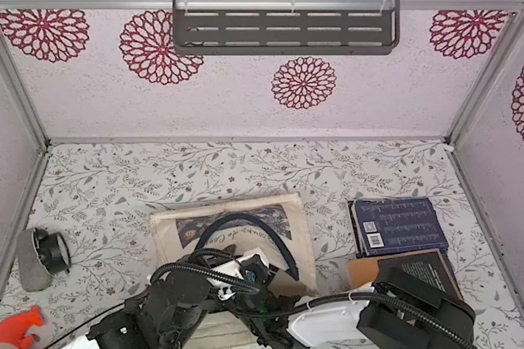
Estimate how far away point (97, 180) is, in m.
1.147
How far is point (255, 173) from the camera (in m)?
1.164
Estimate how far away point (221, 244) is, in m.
0.765
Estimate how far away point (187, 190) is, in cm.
113.0
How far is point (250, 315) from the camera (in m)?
0.725
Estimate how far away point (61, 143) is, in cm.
125.9
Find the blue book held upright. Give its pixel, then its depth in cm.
(378, 224), 99.6 cm
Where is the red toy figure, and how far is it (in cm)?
(6, 346), 79.5 cm
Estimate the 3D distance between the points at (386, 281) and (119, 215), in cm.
71.1
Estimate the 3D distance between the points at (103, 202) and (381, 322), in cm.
78.3
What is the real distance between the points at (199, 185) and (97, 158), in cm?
30.1
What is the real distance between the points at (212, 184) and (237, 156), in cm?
12.1
